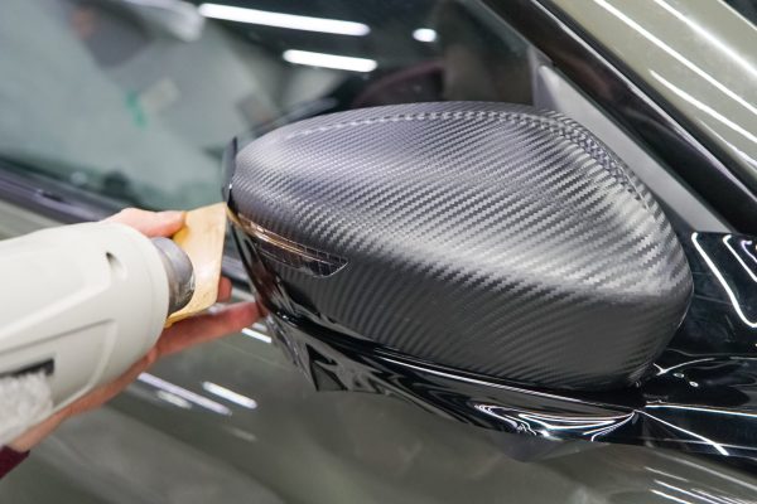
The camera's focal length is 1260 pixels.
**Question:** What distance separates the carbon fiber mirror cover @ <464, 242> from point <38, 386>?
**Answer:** From the carbon fiber mirror cover @ <464, 242> to point <38, 386> it is 22.4 cm.

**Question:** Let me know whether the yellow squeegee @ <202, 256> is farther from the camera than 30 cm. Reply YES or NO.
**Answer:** YES

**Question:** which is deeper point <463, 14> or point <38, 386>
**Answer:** As for point <463, 14> and point <38, 386>, the farther away is point <463, 14>.

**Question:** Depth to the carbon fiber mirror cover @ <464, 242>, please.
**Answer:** Seen from the camera, the carbon fiber mirror cover @ <464, 242> lies at a depth of 60.9 cm.

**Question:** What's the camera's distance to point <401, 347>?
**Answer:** From the lens, point <401, 347> is about 65.4 cm away.

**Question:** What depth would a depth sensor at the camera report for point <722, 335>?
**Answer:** From the viewpoint of this photo, point <722, 335> is 67.6 cm away.

